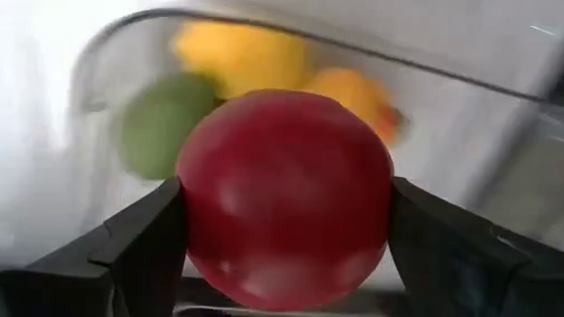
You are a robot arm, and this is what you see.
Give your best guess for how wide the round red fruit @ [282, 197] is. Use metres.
Roughly 0.053 metres
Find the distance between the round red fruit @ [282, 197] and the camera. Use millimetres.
Roughly 86 millimetres
